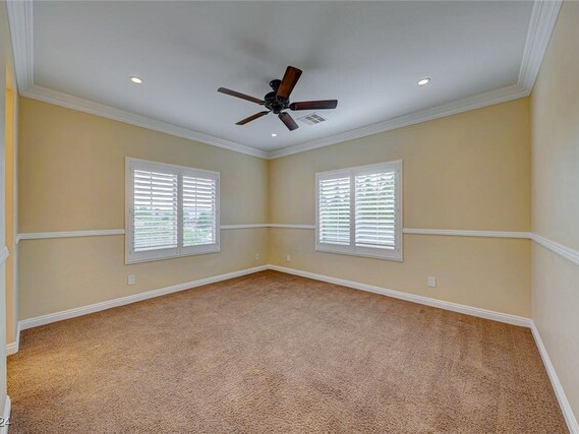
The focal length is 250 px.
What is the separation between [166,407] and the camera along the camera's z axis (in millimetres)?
1654

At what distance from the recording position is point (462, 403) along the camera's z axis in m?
1.78

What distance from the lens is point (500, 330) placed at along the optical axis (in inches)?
112

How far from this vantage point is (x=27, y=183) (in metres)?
2.69

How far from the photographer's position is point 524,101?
9.71 feet

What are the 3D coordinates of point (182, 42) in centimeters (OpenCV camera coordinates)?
(-90, -146, 209)

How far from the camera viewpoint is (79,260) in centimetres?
308

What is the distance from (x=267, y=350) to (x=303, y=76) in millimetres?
2729

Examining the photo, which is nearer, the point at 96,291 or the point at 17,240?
the point at 17,240

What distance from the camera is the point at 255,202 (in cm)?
544

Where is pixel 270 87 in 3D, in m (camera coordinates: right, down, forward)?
(-0.23, -1.46, 2.86)

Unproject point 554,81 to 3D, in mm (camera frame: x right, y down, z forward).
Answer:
(2010, -1034, 2042)

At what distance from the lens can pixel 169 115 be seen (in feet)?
11.7

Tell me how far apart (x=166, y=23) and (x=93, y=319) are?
3227mm

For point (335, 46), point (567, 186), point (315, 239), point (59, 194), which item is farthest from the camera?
point (315, 239)

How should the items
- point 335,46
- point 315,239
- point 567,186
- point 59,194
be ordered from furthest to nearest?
point 315,239, point 59,194, point 335,46, point 567,186

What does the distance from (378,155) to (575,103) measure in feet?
8.21

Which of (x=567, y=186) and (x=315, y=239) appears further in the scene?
(x=315, y=239)

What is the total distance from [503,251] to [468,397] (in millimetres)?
1955

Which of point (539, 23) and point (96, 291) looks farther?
point (96, 291)

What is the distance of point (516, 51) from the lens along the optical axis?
2324mm

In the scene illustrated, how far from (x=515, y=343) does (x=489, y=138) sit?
7.36ft

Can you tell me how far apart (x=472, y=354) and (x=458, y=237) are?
1489mm
